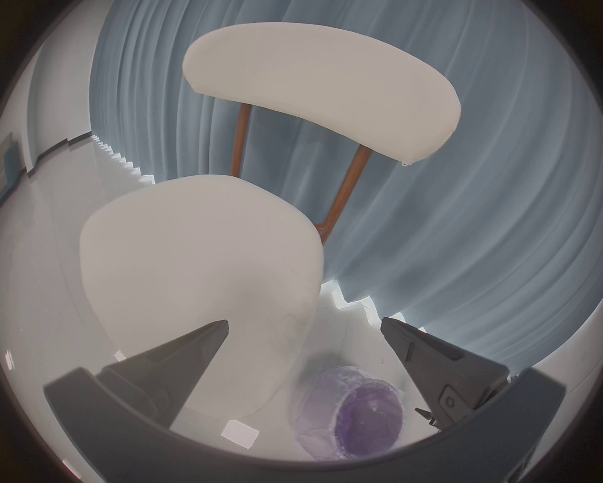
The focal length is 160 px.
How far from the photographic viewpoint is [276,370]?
0.555 ft

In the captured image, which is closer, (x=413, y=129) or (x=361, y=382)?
(x=413, y=129)

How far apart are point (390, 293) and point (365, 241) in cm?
37.1

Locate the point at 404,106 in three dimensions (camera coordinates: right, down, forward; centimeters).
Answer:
(12.5, -16.6, 14.0)

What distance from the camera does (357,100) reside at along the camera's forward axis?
0.171m

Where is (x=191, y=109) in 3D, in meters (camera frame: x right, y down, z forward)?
(-0.416, -0.502, 0.428)

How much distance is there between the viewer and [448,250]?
0.483 meters

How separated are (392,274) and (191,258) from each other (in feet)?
2.123

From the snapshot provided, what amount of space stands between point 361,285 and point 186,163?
990 mm

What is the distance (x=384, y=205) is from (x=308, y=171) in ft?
0.827

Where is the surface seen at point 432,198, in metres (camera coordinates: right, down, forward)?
(0.385, -0.128, 0.388)

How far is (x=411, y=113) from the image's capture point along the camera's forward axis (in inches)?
5.48

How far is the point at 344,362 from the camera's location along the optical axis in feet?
1.858

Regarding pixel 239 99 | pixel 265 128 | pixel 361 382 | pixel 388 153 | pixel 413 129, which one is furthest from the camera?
pixel 265 128

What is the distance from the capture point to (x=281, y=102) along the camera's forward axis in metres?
0.236

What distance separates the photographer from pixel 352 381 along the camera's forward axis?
0.332 m

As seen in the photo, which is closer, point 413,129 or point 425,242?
point 413,129

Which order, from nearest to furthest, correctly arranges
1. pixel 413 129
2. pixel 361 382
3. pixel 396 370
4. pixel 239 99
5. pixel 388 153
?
pixel 413 129 < pixel 388 153 < pixel 239 99 < pixel 361 382 < pixel 396 370

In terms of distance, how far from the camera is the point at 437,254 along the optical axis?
0.524 m

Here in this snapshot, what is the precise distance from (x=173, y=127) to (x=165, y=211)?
60.1cm

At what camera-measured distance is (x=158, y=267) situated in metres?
0.191

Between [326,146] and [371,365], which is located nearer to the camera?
[326,146]
